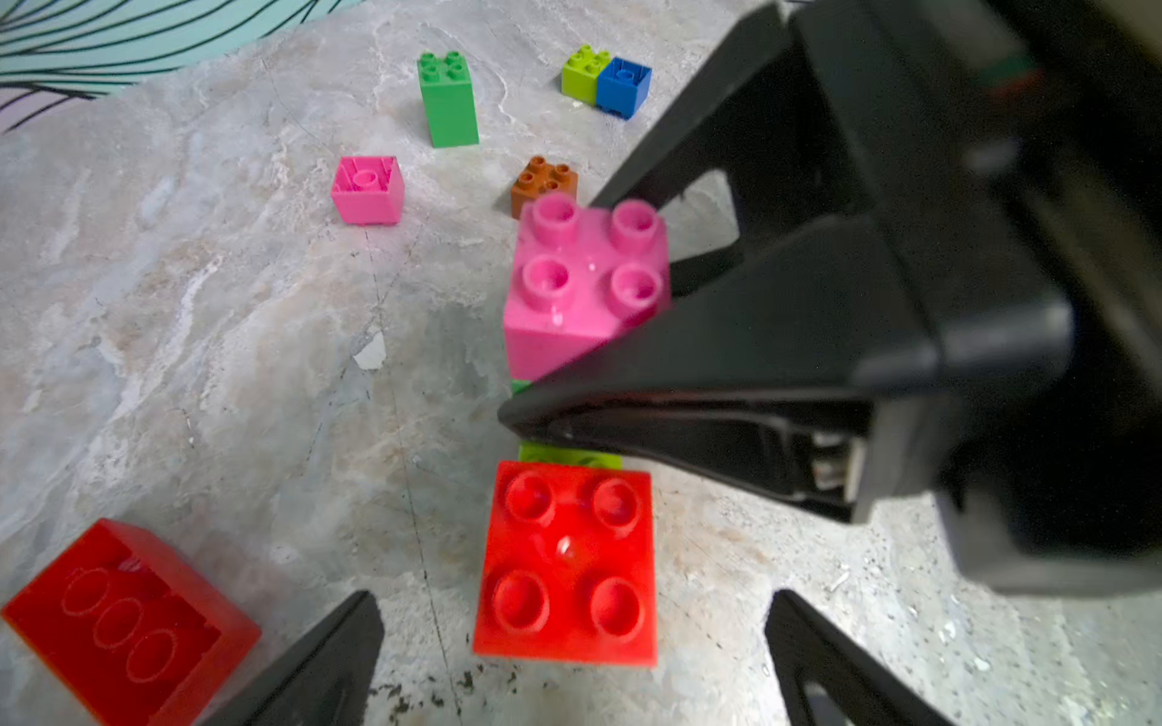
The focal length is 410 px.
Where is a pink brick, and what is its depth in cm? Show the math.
Pixel: (590, 268)
Edges: (510, 287), (669, 287)
Size in pixels = 669 - 510 = 159 px
Real size ~ 3.1 cm
Distance = focal length * real size / size in pixels = 410 * 3.1 / 159 = 8.0 cm
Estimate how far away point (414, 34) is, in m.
0.369
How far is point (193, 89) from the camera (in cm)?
30.6
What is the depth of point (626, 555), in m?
0.082
